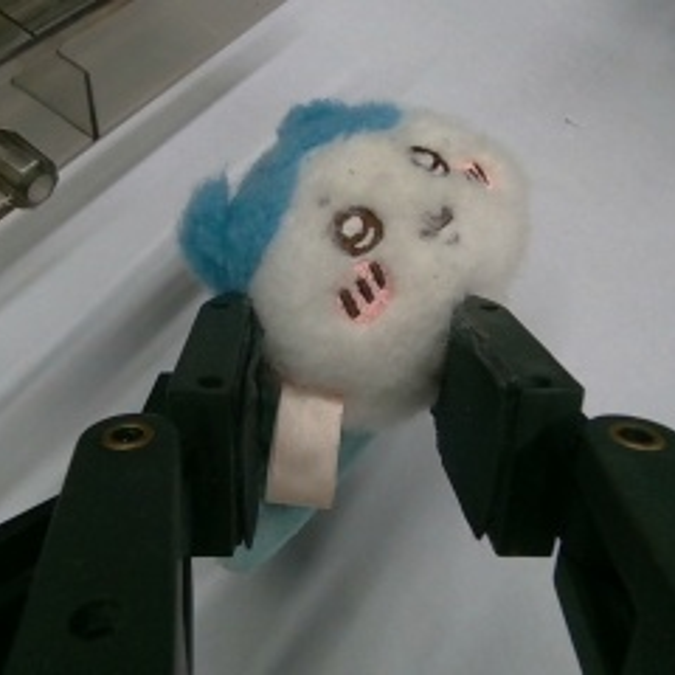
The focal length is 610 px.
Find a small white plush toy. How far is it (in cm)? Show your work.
Position in the image: (364, 229)
Endpoints: (242, 181), (437, 376)
Size in pixels = √((437 − 242)² + (376 − 181)²) = 276 px
True size ≈ 4.0 cm
Distance from the camera = focal length × true size / size in pixels = 610 × 4.0 / 276 = 8.8 cm
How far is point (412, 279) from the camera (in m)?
0.082
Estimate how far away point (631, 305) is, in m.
0.168
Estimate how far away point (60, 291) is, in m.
0.146
